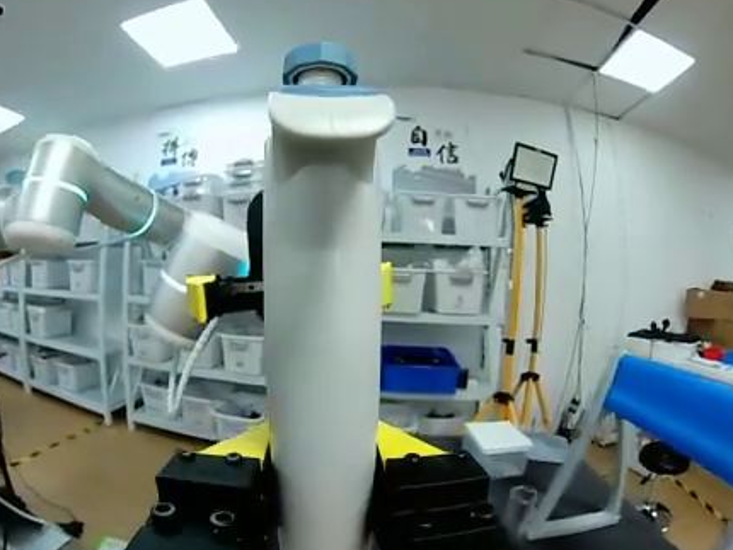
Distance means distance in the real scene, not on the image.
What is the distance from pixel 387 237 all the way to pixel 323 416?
72.37 inches

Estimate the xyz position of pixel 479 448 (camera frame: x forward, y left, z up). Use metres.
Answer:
(0.562, -0.208, -0.302)

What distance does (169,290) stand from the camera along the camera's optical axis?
1.264 ft

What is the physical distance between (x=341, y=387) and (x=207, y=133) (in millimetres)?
3016

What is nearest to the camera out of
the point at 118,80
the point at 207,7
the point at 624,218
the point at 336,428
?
the point at 336,428

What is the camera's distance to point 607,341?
7.735 feet

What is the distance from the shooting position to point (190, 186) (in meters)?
2.00

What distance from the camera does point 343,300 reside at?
70mm

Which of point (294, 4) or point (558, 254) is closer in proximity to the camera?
point (294, 4)

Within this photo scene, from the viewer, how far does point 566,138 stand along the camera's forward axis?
2.43 m

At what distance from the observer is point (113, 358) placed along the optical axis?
2213 mm

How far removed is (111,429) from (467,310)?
8.012ft

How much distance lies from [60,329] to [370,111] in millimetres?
3420

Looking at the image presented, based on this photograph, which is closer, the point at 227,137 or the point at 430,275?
the point at 430,275

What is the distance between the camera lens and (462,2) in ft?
4.94

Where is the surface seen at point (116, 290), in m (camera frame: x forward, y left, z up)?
(2.291, 1.914, -0.099)

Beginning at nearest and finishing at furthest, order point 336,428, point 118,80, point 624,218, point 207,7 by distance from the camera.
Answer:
point 336,428 < point 207,7 < point 118,80 < point 624,218

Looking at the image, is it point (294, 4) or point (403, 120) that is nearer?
point (294, 4)

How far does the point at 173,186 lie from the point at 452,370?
2392 millimetres

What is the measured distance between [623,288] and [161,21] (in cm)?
373.0

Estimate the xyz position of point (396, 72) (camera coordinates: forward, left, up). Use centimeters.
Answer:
(232.2, -25.1, 147.4)

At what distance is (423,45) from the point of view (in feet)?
6.45

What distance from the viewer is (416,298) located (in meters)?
1.82
